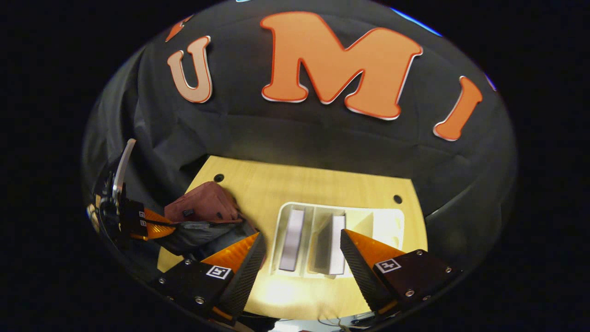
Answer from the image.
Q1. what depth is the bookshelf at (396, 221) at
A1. 32.2 centimeters.

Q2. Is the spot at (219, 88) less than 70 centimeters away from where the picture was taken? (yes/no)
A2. Yes.

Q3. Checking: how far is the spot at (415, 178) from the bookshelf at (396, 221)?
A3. Best guess: 42.8 centimeters.

